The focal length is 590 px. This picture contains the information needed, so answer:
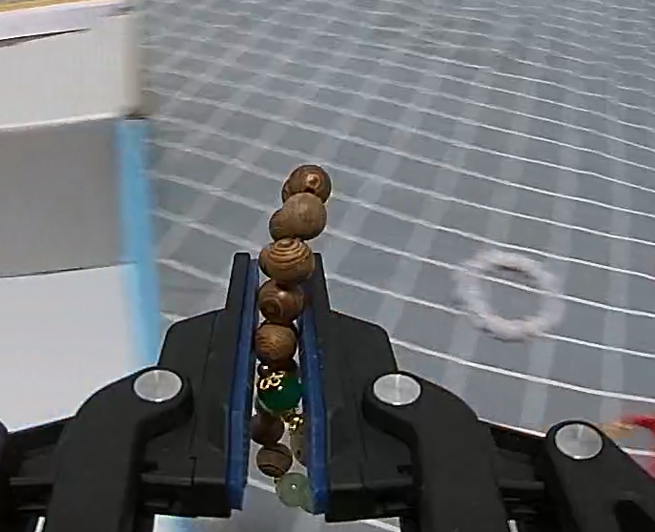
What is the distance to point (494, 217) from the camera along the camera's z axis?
1.436ft

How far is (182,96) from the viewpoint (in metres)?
0.520

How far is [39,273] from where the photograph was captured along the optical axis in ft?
1.169

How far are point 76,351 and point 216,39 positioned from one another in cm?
40.8

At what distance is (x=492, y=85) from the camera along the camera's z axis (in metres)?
0.571

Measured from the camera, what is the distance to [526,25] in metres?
0.668

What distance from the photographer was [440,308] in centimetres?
37.5

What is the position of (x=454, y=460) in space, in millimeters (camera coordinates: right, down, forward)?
(16, 25, 69)

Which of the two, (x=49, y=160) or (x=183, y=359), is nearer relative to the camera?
(x=183, y=359)

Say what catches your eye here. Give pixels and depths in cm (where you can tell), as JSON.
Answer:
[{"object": "brown wooden bead bracelet", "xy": [296, 224]}, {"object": "checked bed", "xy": [506, 100], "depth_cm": 55.5}]

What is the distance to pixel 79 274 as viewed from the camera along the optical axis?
0.361 meters

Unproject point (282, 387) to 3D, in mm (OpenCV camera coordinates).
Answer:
(-8, 23, 110)

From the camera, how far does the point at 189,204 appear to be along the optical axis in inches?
16.43

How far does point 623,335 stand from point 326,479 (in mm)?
355

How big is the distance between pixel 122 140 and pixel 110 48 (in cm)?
25.5

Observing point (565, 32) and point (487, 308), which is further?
point (565, 32)

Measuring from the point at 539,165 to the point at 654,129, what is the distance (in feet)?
0.588

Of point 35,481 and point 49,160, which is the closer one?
point 35,481
